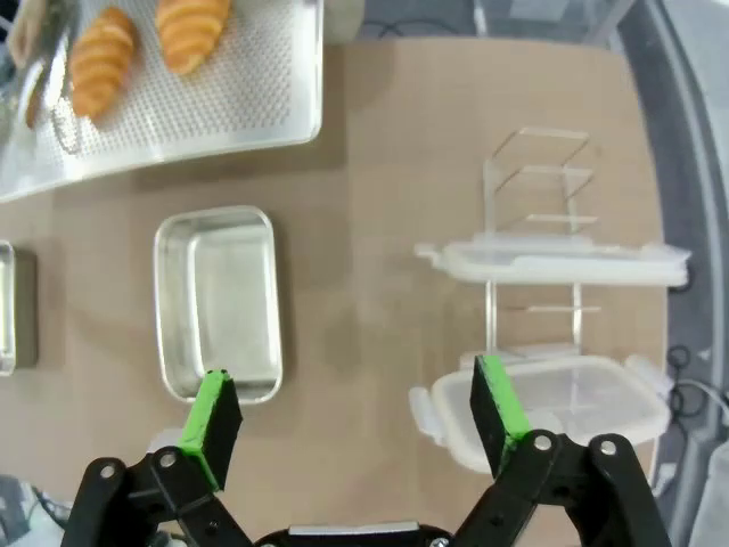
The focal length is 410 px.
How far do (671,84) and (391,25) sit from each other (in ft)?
3.748

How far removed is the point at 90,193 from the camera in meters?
0.458

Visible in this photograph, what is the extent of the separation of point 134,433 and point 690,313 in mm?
1635

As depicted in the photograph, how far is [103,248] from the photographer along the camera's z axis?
17.74 inches

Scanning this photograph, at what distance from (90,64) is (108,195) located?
20.3 cm

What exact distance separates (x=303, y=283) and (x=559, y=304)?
0.856 feet

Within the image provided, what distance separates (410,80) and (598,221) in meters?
0.252

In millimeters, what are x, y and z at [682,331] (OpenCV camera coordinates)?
(1139, 173, 1167)

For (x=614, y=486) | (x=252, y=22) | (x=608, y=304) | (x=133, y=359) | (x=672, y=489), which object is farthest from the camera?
(x=672, y=489)

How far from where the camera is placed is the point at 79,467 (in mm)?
448

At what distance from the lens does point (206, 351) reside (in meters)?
0.425

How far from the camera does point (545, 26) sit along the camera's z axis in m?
1.218

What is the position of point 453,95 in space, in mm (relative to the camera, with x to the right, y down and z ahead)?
(96, -202, 409)

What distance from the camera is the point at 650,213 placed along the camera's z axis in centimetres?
37.8

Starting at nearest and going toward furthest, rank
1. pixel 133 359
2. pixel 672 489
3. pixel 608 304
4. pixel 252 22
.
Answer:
pixel 252 22 → pixel 608 304 → pixel 133 359 → pixel 672 489

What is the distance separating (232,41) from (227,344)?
0.981ft

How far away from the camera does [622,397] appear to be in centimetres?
29.3

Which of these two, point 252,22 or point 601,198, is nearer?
point 252,22

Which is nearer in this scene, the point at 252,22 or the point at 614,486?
the point at 614,486

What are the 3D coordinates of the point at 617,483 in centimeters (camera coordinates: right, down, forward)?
(5.7, 4.5, 7.4)

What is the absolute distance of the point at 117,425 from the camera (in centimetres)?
44.0

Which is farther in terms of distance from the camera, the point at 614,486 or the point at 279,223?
the point at 279,223

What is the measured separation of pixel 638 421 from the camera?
25.1 cm
